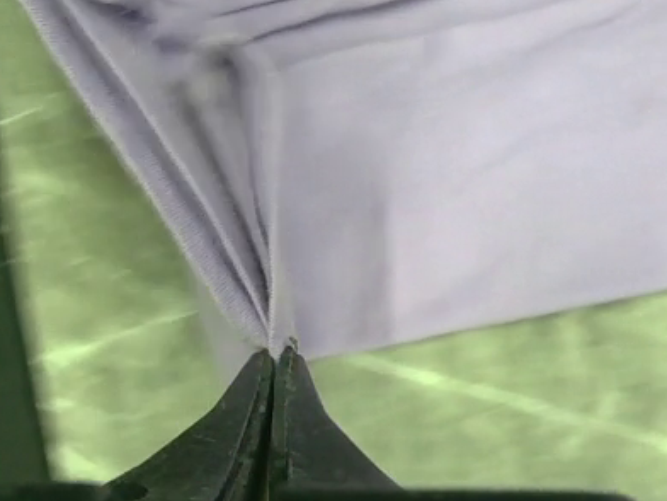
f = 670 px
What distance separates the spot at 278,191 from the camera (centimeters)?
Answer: Around 24 centimeters
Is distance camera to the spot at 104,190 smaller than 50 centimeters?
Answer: Yes
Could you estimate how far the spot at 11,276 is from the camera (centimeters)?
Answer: Around 25 centimeters
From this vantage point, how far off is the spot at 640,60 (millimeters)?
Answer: Around 232 millimeters
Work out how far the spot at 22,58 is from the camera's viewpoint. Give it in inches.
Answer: Around 9 inches
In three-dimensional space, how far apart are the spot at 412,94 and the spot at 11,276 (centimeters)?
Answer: Around 16 centimeters
